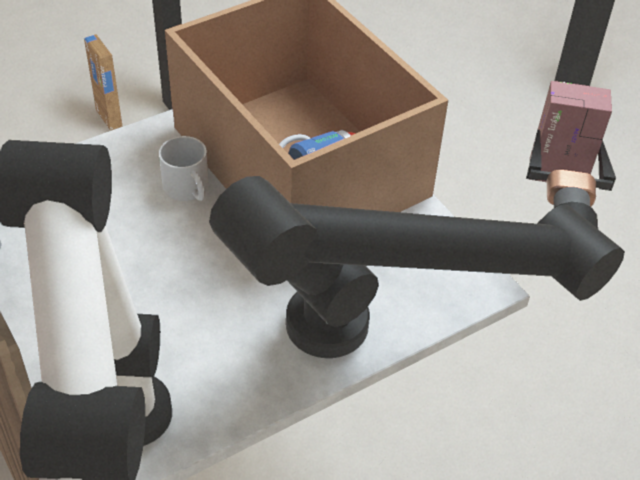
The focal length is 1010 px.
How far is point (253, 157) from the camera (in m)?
1.611
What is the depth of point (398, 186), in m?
1.698
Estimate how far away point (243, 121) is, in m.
1.586
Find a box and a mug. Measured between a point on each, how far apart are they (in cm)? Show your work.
Box: at (573, 126), depth ≈ 164.0 cm
Mug: at (188, 177), depth ≈ 171.4 cm
Difference across the image ≈ 64.1 cm
Depth difference = 171.4 - 164.0 = 7.4 cm
Total distance = √(difference across the image² + depth difference²) = √(64.1² + 7.4²) = 64.5 cm
